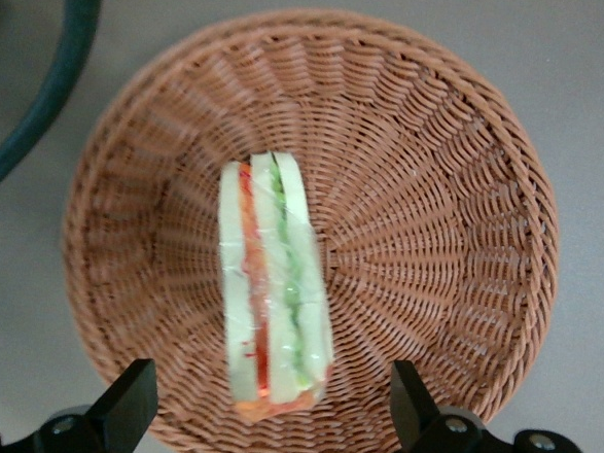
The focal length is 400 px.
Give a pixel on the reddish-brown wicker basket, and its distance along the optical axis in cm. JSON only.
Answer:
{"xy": [437, 222], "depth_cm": 26.5}

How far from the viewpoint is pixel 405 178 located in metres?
0.263

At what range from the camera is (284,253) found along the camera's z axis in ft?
0.671

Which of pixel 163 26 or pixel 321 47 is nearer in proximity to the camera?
pixel 321 47

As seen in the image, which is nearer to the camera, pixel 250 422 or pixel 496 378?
pixel 496 378

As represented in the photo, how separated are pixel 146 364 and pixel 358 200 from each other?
0.559 feet

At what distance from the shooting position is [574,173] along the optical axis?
273 mm

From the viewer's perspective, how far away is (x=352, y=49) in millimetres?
226

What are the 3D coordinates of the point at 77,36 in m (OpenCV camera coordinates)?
(-0.155, -0.131, 0.280)

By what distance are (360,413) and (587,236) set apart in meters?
0.203

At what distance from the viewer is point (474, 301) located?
26.2 centimetres

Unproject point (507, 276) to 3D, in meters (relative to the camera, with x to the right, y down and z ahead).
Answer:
(0.126, 0.030, 0.240)

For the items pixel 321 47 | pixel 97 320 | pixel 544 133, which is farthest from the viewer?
pixel 544 133

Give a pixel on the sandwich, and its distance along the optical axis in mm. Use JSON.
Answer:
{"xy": [274, 288], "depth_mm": 192}

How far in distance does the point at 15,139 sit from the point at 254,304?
0.772 feet

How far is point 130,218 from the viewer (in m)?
0.263

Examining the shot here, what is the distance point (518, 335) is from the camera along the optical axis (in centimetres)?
23.1

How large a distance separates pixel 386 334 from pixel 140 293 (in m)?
0.172

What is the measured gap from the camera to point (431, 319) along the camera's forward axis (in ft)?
0.889
